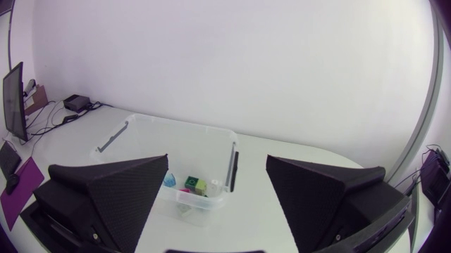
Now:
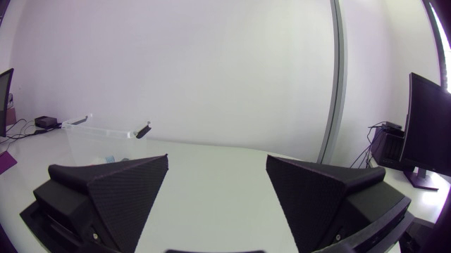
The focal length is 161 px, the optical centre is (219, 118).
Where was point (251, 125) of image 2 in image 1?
[337, 126]
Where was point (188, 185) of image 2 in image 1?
[276, 221]
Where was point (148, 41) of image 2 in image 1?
out of view
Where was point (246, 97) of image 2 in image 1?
[340, 93]
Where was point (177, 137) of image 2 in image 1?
[250, 129]
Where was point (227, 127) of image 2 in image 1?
[312, 125]
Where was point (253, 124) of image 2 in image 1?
[339, 124]
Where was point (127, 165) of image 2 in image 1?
on the gripper
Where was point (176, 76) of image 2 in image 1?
[257, 53]
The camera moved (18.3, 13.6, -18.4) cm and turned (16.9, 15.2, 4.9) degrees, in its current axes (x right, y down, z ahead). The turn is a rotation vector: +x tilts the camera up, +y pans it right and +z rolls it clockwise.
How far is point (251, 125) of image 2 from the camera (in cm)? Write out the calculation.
Same point in image 1: (337, 126)
Lens distortion: too large to triangulate
Estimated depth ≈ 81.7 cm
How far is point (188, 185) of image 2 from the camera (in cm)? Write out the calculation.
Same point in image 1: (276, 221)
Lens distortion: too large to triangulate
Estimated depth ≈ 45.1 cm
